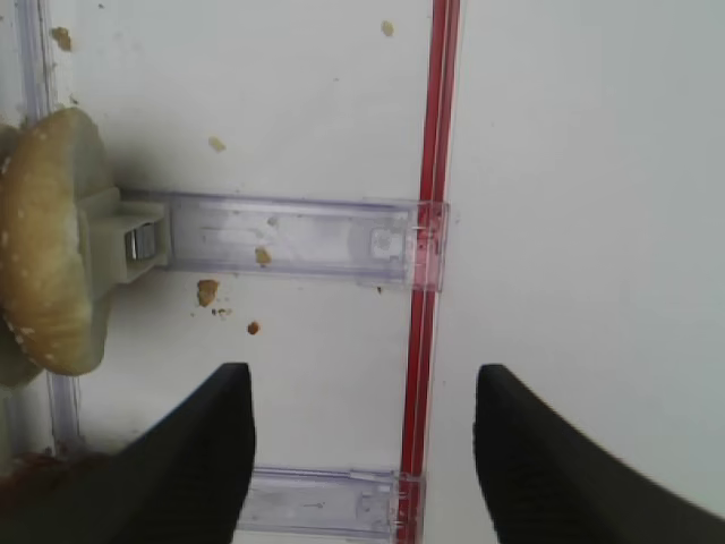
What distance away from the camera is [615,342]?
0.246m

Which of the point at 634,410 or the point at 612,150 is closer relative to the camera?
the point at 612,150

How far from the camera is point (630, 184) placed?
22.9cm

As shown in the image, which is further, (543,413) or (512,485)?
(543,413)

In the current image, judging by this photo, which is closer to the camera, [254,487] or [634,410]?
[254,487]

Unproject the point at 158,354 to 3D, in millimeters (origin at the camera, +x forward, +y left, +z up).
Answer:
(255, 95, -45)

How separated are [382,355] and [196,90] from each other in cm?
13.8

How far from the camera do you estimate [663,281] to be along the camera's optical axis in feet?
0.782

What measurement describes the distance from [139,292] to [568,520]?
220 millimetres

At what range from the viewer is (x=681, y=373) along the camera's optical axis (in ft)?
0.816

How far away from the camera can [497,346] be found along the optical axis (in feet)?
0.815

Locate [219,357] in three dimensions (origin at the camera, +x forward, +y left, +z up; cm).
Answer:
(25.4, 6.7, -4.7)

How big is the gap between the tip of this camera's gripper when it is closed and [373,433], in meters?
0.151

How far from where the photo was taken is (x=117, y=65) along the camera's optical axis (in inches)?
8.81

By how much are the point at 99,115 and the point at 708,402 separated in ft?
0.961

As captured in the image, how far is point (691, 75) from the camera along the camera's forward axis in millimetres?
217

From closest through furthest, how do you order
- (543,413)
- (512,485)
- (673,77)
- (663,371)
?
(512,485), (543,413), (673,77), (663,371)

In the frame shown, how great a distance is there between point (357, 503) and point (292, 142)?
17.5 centimetres

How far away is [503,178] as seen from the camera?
0.230 meters

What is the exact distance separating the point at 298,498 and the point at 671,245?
0.206m

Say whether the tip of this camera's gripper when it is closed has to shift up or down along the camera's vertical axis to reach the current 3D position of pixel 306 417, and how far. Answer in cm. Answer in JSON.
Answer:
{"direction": "down", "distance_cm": 4.3}

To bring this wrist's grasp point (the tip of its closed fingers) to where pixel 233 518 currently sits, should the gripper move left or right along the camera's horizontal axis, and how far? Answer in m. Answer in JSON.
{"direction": "left", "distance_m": 0.018}

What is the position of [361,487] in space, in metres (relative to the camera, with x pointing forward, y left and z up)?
(0.268, 0.002, -0.112)

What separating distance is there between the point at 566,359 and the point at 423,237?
8.6 cm

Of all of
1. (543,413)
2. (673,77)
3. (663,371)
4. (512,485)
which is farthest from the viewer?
(663,371)

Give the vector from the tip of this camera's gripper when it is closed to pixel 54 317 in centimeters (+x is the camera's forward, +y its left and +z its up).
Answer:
(4.4, 9.1, 1.5)

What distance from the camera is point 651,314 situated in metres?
0.242
